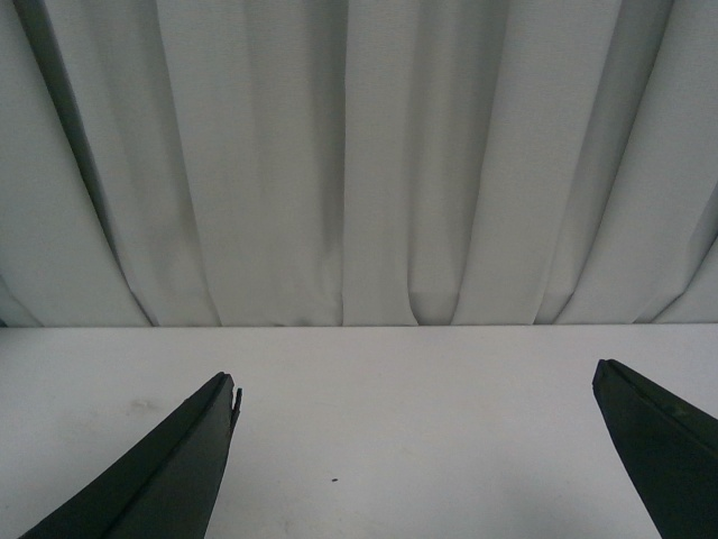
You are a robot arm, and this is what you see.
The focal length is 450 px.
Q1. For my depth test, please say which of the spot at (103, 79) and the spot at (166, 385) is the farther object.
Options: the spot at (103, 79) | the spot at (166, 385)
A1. the spot at (166, 385)

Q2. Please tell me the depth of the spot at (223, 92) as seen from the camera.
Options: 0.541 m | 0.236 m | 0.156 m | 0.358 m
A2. 0.358 m

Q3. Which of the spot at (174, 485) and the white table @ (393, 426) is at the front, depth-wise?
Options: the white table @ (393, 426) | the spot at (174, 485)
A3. the spot at (174, 485)

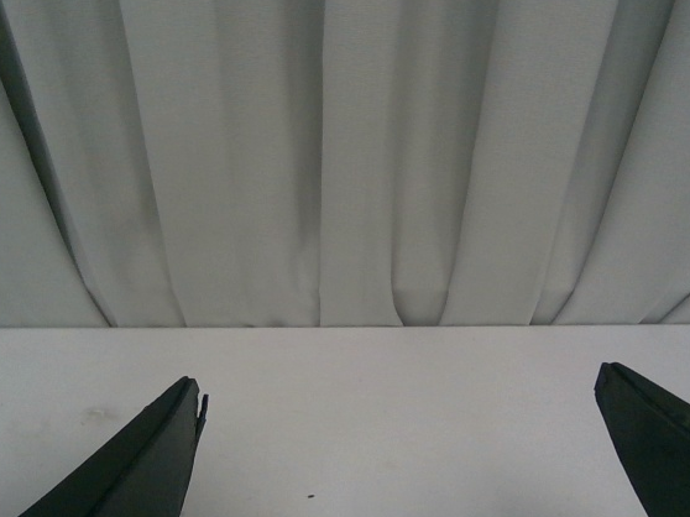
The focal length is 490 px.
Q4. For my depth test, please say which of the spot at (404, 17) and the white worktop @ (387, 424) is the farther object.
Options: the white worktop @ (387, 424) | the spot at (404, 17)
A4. the white worktop @ (387, 424)

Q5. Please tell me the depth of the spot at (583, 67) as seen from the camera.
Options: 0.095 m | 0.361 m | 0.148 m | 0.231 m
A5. 0.361 m

